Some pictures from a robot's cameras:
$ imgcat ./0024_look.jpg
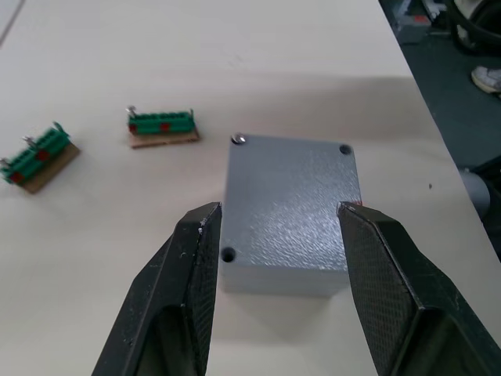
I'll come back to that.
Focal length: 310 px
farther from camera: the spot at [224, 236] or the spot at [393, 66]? The spot at [393, 66] is deeper.
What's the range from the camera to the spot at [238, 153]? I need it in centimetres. It's roughly 17 cm from the lens.
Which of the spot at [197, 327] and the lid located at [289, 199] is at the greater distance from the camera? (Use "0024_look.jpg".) The lid located at [289, 199], by depth.
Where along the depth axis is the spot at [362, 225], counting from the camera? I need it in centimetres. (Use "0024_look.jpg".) About 8 cm from the camera.
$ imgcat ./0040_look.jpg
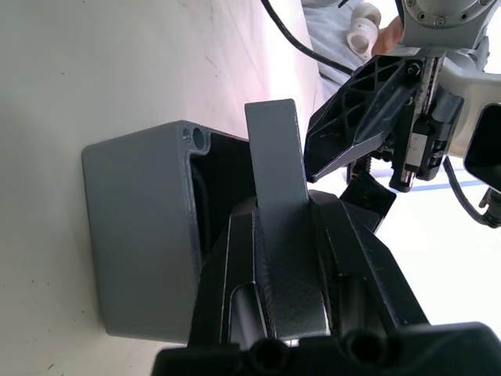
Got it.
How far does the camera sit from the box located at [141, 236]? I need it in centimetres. Around 10 cm.
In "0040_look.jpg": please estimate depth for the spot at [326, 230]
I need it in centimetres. About 7 cm from the camera.
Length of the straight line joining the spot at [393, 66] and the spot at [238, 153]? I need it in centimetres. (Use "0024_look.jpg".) That's roughly 24 cm.
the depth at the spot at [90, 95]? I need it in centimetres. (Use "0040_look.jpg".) The depth is 11 cm.
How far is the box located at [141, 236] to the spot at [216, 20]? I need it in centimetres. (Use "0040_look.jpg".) I'd say 16 cm.
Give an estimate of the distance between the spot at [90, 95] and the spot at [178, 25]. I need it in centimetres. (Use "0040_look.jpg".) Somewhere around 8 cm.
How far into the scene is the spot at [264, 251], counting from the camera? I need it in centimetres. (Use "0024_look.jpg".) The depth is 14 cm.
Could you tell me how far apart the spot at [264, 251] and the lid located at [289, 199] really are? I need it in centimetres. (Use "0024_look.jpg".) I get 3 cm.
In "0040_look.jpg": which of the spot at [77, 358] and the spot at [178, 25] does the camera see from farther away The farther one is the spot at [178, 25].
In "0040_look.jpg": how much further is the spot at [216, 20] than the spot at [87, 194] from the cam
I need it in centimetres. Looks like 10 cm.
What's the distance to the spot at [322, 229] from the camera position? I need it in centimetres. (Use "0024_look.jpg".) Close to 15 cm.
